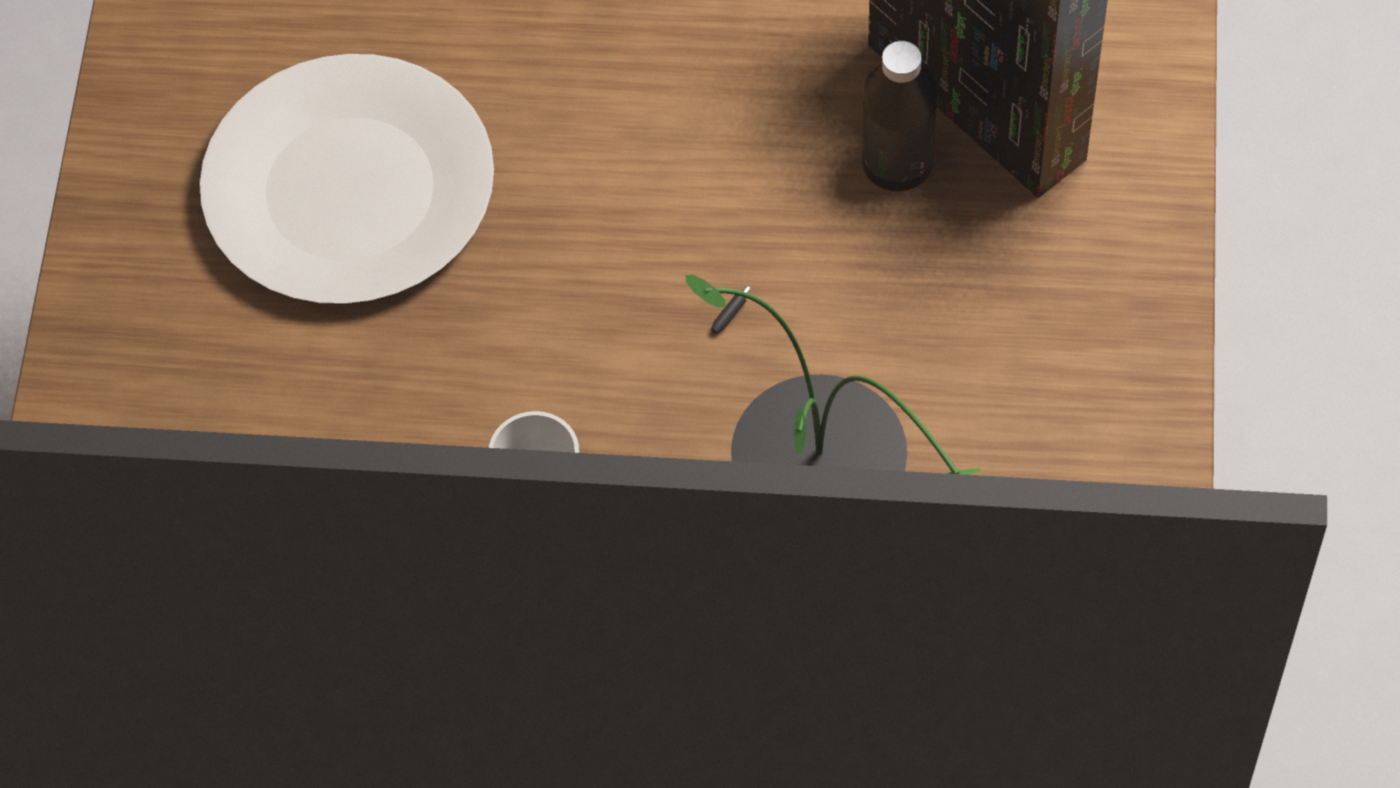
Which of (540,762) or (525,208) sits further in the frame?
(525,208)

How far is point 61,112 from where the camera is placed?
3.625 metres

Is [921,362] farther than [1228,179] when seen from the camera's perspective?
No

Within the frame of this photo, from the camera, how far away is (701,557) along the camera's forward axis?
2.121 m

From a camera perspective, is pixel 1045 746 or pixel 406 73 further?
pixel 406 73

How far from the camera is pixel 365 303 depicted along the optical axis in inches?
108.93

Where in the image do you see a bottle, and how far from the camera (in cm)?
(899, 120), 271.1 cm

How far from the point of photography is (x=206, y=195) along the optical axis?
2.794 meters

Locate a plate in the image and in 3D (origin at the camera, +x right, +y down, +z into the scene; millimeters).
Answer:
(346, 178), at (-291, -177, 2820)

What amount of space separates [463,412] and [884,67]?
42.9 cm

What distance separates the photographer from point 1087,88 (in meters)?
2.707

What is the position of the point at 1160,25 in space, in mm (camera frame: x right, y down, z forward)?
(386, -309, 2875)

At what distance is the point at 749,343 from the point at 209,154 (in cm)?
47.4

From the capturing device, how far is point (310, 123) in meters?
2.845

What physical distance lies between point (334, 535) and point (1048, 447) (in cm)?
74.7

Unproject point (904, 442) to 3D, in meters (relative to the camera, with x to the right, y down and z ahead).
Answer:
(0.153, 0.036, 2.559)

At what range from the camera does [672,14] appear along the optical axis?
289.4cm

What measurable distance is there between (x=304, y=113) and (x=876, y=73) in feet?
1.598

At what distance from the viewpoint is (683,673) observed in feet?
7.475
